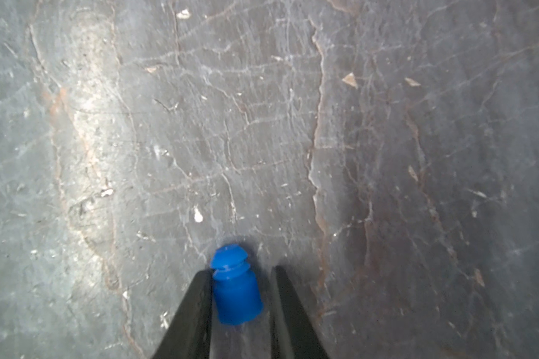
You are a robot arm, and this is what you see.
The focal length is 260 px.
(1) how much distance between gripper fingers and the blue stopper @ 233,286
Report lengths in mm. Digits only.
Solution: 5
